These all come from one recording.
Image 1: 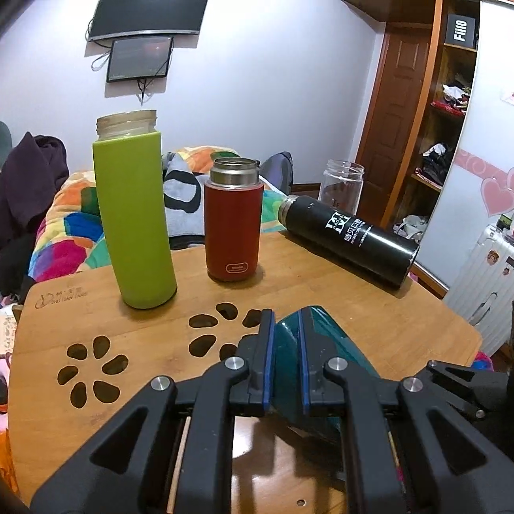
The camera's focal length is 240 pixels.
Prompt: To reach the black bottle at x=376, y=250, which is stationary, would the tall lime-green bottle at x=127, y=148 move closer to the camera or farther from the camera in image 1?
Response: farther

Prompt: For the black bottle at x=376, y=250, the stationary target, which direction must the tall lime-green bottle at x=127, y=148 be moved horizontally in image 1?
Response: right

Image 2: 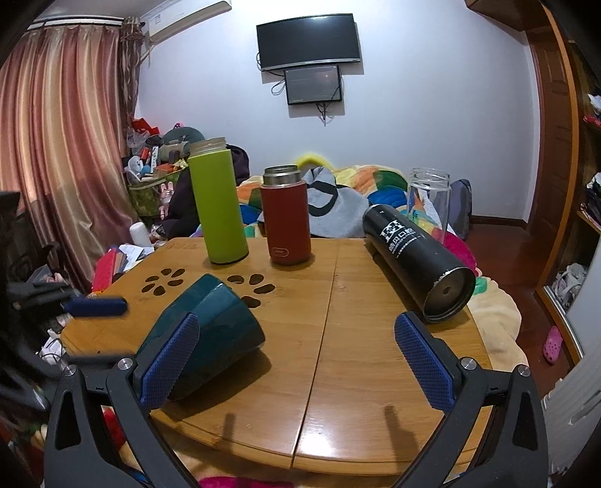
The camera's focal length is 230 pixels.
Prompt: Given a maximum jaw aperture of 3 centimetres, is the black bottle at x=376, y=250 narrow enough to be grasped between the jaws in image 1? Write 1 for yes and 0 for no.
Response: 0

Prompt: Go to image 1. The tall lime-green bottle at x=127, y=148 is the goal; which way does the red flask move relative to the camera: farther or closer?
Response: closer

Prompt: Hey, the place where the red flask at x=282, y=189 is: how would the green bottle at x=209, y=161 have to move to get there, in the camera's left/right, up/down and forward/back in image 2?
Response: right by 9.7 centimetres, down by 4.3 centimetres, back by 0.5 centimetres

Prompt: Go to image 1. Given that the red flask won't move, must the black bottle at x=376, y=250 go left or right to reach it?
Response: left

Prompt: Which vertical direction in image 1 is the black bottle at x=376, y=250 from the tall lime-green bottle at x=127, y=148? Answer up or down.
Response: down

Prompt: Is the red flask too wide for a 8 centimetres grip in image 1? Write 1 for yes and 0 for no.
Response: 0

